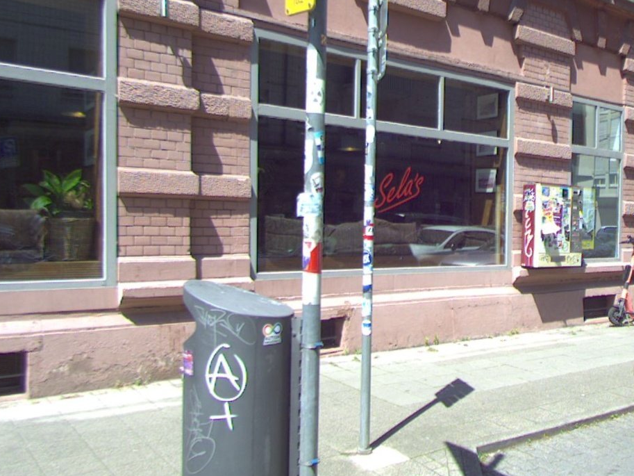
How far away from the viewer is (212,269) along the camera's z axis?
642 cm

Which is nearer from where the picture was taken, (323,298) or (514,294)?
(323,298)

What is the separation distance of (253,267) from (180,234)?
0.79m

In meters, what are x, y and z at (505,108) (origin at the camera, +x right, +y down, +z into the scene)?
(2.35, -1.57, 8.37)

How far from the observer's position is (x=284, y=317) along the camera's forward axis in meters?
6.70

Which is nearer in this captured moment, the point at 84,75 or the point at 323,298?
the point at 84,75

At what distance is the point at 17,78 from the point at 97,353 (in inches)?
81.2

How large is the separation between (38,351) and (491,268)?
5029 mm

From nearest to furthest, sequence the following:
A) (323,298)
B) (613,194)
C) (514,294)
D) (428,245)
1. (323,298)
2. (428,245)
3. (514,294)
4. (613,194)

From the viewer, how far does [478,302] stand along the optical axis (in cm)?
800

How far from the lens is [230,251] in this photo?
21.4 ft

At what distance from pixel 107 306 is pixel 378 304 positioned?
2.70 meters

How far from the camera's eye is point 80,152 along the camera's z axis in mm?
5844

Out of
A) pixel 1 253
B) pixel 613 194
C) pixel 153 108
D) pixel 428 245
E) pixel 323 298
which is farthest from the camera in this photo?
pixel 613 194

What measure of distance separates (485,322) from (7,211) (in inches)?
199

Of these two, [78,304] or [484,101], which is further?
[484,101]

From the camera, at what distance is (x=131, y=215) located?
19.6 ft

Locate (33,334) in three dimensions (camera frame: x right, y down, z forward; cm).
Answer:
(-205, 69, 553)

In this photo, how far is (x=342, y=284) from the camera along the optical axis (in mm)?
7168

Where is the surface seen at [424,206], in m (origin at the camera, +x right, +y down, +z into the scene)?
(1.77, -0.49, 11.08)

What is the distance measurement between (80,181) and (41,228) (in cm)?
44

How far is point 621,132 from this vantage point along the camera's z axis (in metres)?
9.64

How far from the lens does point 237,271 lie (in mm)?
6571
